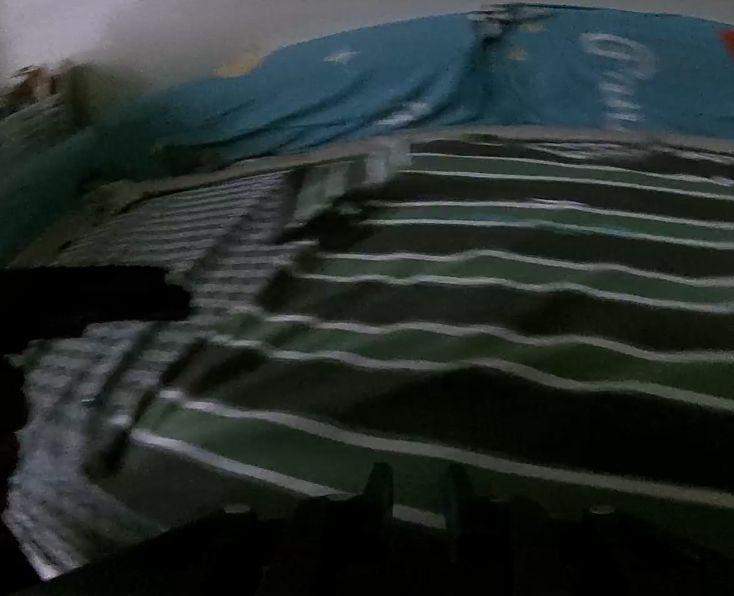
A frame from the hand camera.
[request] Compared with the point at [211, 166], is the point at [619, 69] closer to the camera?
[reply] Yes
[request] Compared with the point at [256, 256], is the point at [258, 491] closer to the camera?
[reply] Yes
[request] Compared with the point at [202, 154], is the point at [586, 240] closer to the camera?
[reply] Yes
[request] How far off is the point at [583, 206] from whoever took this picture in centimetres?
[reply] 34.5 cm
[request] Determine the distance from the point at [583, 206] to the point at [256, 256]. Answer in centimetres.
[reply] 28.5 cm
